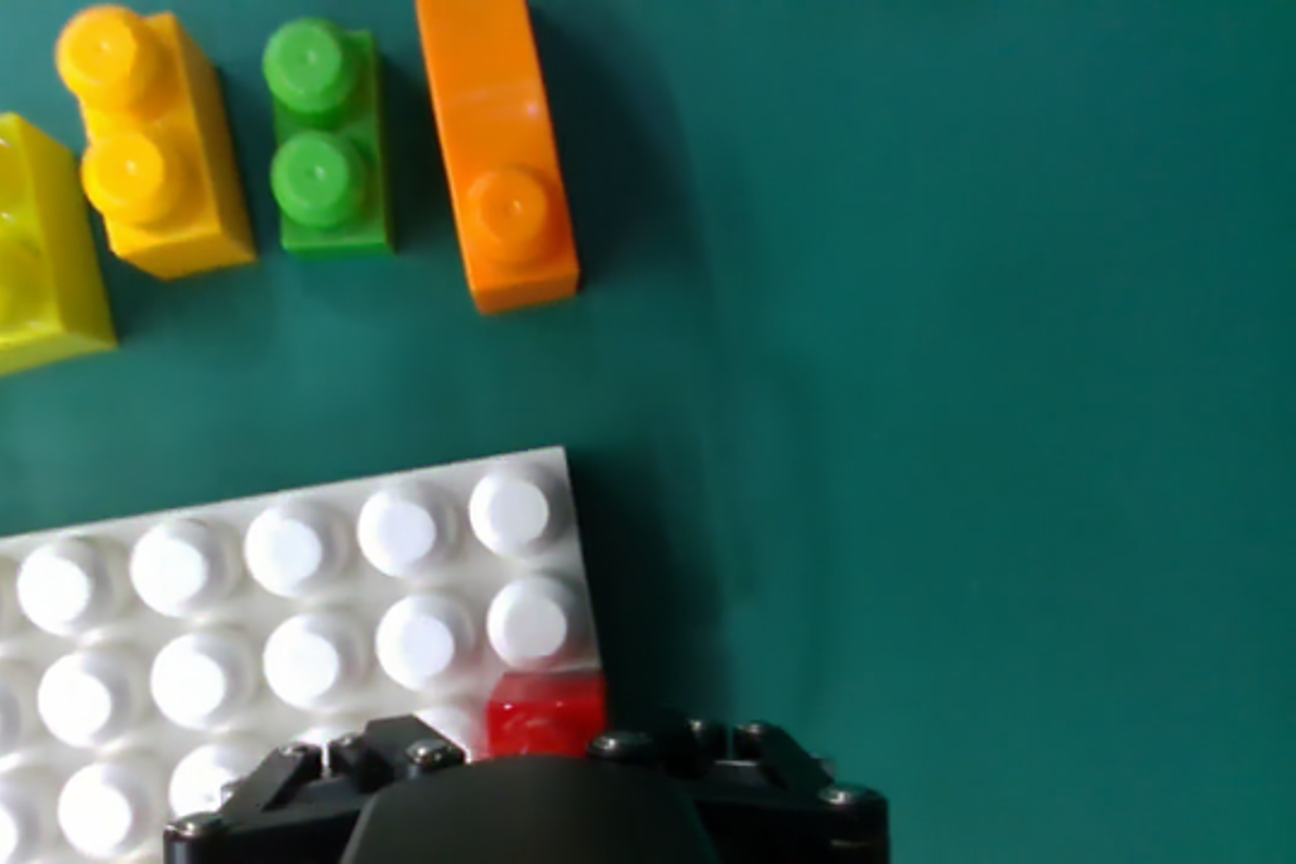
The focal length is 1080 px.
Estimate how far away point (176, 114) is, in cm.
30.2
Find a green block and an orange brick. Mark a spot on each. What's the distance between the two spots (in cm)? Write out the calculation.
Green block: at (322, 58), depth ≈ 30.0 cm
Orange brick: at (471, 92), depth ≈ 30.3 cm
Gap across the image ≈ 4.2 cm
Depth gap = 30.3 - 30.0 = 0.3 cm
Total distance = √(gap across the image² + depth gap²) = √(4.2² + 0.3²) = 4.2 cm
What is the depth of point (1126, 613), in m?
0.33
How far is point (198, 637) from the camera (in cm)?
30.2
